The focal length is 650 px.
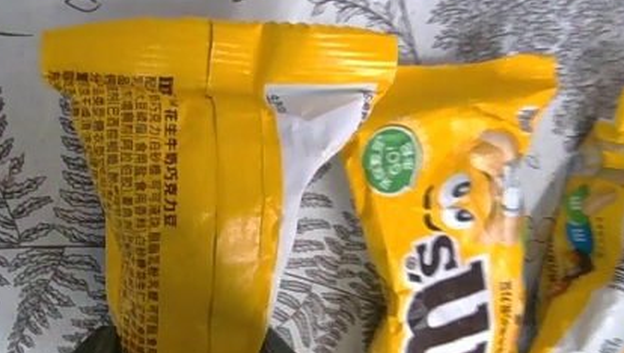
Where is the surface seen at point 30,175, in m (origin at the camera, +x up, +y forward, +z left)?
(0.000, 0.131, 0.060)

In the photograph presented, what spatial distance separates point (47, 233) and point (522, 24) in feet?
0.47

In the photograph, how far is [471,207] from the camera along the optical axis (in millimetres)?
171

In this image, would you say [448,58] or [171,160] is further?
[448,58]

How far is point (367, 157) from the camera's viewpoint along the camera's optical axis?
0.16m

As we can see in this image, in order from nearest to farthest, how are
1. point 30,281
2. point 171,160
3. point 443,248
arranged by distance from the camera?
point 171,160, point 30,281, point 443,248

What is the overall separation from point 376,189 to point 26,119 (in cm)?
8.1

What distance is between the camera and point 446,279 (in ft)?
0.55

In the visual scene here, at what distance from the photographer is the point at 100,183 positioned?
117 millimetres

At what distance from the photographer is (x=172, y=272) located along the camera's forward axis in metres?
0.12

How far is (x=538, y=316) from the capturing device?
227 millimetres

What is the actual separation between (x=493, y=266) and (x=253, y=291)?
0.256 ft

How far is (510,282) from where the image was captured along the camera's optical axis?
0.18 metres

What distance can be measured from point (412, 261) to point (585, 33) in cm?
9.9

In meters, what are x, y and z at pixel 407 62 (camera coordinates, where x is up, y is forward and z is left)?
(0.029, 0.180, -0.024)

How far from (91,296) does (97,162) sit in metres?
0.04

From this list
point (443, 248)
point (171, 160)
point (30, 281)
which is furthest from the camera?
point (443, 248)

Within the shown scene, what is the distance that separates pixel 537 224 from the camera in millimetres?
230

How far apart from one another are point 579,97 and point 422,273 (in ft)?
0.31

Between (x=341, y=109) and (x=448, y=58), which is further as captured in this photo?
(x=448, y=58)

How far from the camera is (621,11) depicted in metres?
0.22

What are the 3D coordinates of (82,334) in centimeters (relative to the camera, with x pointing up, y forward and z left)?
(-3.8, 14.6, 5.5)

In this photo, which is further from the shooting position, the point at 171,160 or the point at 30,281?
the point at 30,281
